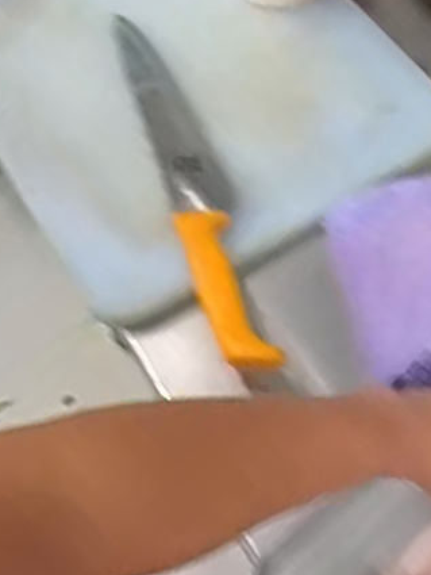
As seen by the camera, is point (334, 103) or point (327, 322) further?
point (334, 103)

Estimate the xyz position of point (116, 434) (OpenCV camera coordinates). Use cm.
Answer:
(-4.1, 6.1, 35.9)

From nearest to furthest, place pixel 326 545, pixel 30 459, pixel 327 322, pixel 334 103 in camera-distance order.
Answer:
1. pixel 30 459
2. pixel 326 545
3. pixel 327 322
4. pixel 334 103

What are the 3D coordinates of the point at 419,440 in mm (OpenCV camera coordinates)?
(115, 85, 483)

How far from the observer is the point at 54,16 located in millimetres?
770

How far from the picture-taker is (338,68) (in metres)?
0.73

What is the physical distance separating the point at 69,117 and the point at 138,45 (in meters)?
0.09

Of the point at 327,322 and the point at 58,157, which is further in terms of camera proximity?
the point at 58,157

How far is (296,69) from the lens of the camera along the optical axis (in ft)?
2.38

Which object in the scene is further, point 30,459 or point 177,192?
point 177,192

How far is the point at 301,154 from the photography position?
682mm

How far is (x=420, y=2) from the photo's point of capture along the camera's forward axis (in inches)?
31.61

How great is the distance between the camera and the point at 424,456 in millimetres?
491

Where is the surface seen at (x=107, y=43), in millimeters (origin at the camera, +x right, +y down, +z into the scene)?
(-95, -214, 750)

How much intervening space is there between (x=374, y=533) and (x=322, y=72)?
37.9 centimetres

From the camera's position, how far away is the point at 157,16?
76.2 centimetres

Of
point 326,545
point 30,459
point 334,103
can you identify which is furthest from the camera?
point 334,103

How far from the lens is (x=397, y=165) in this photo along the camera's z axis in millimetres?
681

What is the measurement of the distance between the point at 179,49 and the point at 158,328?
0.812 ft

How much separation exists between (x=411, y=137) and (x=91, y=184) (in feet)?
0.88

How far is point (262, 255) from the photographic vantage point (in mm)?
652

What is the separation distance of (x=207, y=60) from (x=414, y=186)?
20.9cm

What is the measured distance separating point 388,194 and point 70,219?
263 mm
